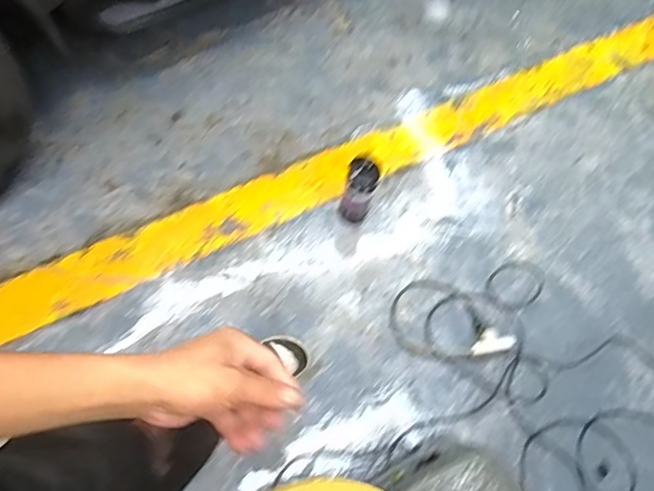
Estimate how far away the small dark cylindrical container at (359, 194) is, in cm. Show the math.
Opposite edges: (368, 157), (351, 222)
Physical size ~ 17.5 cm
Size in the image = sqrt((368 - 351)**2 + (222 - 157)**2) = 67 px
Focal length ~ 540 px
Distance from the camera = focal length * physical size / size in the image = 540 * 17.5 / 67 = 141.0 cm
